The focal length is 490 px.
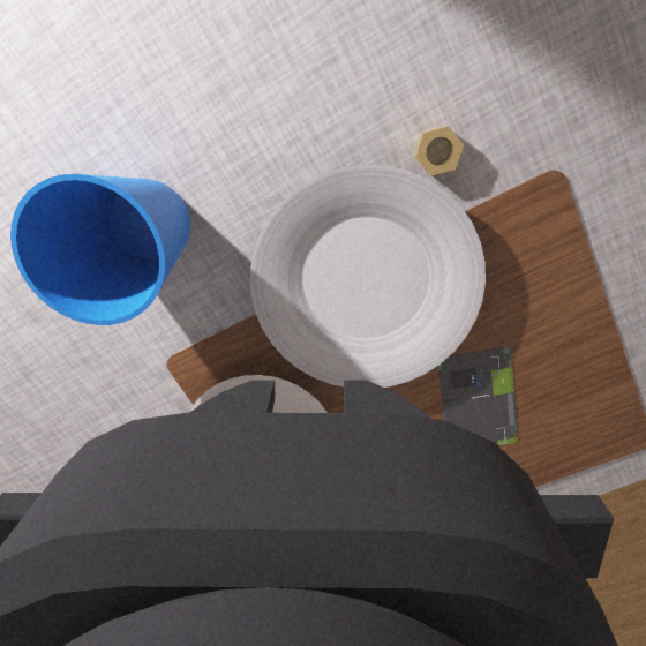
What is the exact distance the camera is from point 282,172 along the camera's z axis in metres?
0.32

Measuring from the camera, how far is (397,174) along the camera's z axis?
0.30 m

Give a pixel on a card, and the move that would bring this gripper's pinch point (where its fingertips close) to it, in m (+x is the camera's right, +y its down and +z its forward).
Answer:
[481, 393], offset (0.124, 0.038, 0.251)

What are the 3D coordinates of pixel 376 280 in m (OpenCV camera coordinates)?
(0.037, -0.029, 0.342)

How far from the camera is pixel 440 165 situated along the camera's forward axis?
0.30 metres

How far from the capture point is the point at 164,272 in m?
0.26

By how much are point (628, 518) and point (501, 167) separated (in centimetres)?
147.1

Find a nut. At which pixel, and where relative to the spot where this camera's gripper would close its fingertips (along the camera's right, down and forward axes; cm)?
(451,157), offset (8.2, -11.8, 17.7)

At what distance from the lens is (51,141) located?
321 mm

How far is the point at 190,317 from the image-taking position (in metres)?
0.36

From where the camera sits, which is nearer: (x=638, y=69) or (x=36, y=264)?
(x=36, y=264)

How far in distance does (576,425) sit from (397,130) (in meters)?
0.26

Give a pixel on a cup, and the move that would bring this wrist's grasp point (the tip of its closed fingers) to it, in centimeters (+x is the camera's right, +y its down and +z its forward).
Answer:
(98, 243), offset (-14.3, -6.8, 19.6)

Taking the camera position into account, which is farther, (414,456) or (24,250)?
(24,250)

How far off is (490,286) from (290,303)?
0.461 ft

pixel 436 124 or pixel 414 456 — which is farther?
pixel 436 124

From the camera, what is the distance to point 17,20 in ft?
0.97

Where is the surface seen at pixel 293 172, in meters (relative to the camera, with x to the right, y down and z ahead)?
(-0.019, -0.098, 0.322)

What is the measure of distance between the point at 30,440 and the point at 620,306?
47.3 centimetres

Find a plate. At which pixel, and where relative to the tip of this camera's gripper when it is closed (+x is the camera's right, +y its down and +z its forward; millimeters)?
(367, 276), offset (34, -49, 215)

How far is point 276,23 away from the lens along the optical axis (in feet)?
0.95
